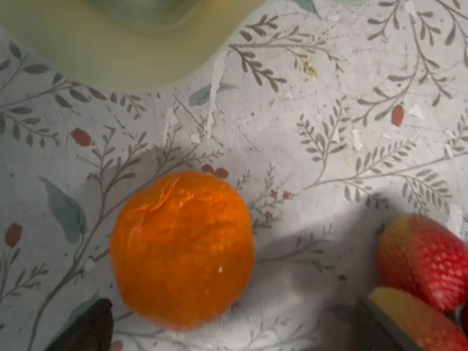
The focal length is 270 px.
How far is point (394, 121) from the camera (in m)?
0.14
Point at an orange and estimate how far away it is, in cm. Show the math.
Position in the image: (181, 237)
Endpoints: (111, 258), (253, 244)
Apparent size = sqrt((253 - 111)**2 + (258 - 244)**2) = 143 px
Actual size ~ 4.8 cm
Depth = focal length * actual size / apparent size = 270 * 4.8 / 143 = 9.1 cm
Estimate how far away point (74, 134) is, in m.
0.12
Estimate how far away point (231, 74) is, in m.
0.13
